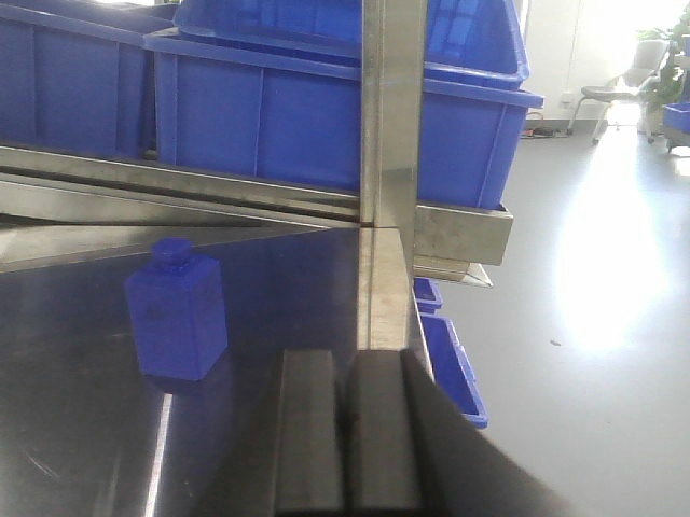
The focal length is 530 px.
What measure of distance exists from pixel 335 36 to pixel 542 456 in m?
1.055

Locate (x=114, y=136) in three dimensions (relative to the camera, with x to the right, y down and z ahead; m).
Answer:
(-0.307, -0.138, 0.718)

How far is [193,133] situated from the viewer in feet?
2.170

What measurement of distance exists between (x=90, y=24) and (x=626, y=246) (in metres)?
2.301

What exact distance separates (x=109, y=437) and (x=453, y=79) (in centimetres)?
50.9

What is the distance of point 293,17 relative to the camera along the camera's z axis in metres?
0.876

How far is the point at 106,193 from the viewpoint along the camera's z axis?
0.628m

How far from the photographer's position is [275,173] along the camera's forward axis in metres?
0.679

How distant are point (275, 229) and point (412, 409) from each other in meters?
0.535

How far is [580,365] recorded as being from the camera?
5.157 ft

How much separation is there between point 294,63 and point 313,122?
0.236 feet

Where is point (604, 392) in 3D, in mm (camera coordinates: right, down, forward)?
(713, 421, 1473)

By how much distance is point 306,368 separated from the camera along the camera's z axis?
0.104m

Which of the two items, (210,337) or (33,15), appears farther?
(33,15)

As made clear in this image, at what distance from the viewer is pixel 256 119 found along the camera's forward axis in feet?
2.137

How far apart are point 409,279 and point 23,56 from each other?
0.556 m

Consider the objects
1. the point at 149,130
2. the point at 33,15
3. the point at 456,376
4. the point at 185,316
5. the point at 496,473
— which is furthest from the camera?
the point at 456,376

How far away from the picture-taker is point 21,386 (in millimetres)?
340

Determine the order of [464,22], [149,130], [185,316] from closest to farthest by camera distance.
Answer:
1. [185,316]
2. [149,130]
3. [464,22]

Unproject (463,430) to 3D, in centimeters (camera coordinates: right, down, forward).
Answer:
(1.9, 3.1, 8.6)

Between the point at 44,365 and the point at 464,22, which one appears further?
the point at 464,22

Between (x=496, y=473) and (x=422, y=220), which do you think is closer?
(x=496, y=473)

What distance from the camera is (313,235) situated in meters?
0.595
